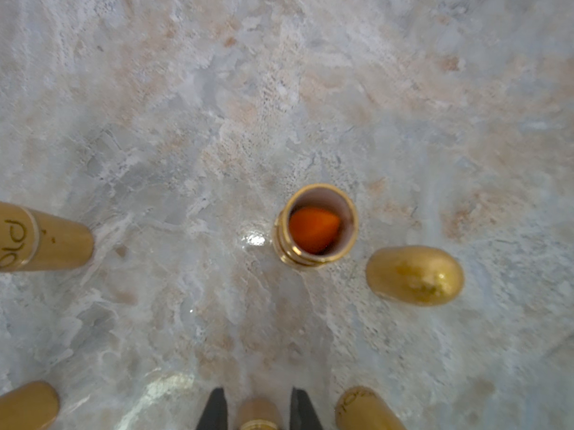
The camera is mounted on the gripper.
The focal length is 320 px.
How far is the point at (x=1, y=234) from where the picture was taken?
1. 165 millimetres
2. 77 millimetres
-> 2
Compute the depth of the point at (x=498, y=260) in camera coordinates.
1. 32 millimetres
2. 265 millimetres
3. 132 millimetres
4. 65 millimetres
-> 3
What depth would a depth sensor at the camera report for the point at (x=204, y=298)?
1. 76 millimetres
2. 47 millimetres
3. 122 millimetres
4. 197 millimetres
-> 3
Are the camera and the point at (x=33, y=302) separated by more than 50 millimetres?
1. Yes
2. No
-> 1
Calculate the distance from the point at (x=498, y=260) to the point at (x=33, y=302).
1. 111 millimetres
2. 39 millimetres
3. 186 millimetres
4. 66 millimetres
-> 3
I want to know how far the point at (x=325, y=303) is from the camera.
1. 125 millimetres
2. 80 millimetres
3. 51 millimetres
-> 1
